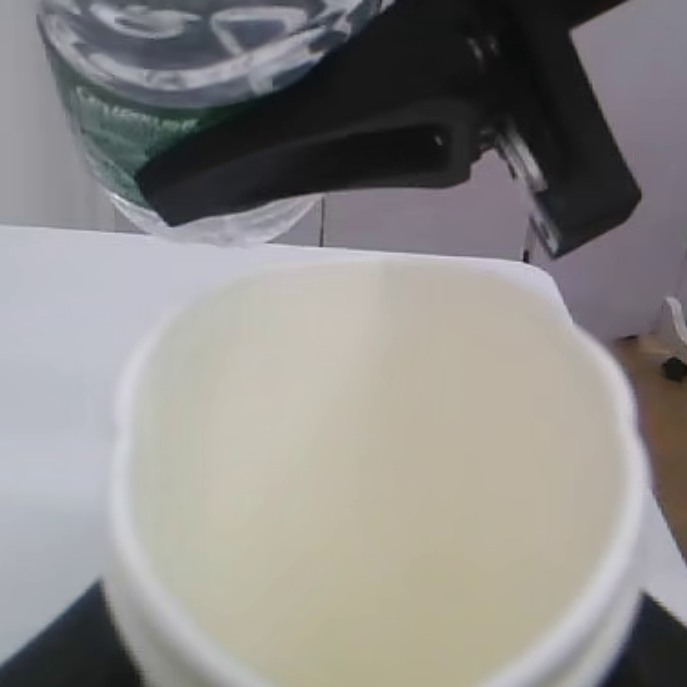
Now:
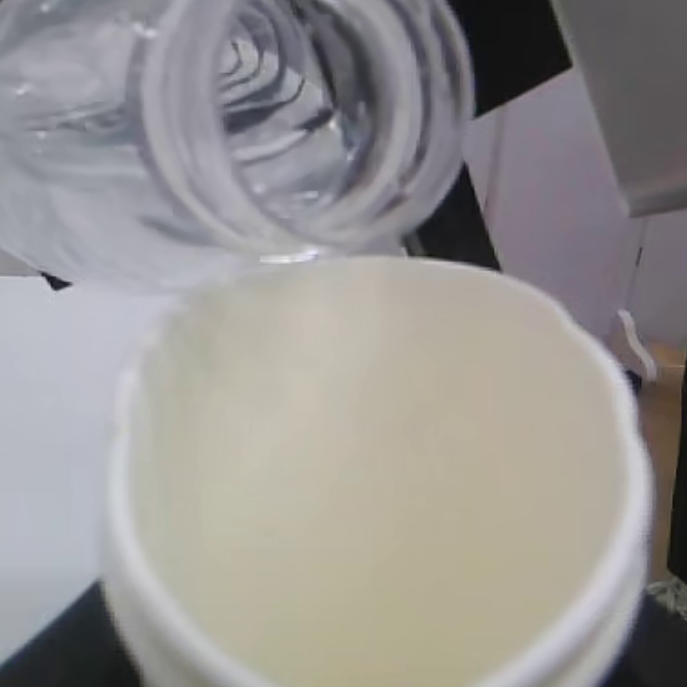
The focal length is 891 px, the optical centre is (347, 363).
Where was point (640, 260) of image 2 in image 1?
out of view
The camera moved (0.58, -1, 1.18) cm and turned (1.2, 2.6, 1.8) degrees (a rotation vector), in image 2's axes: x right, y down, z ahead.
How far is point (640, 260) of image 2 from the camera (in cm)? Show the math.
Match in image 1: out of view, so can't triangulate
Estimated depth ≈ 197.3 cm
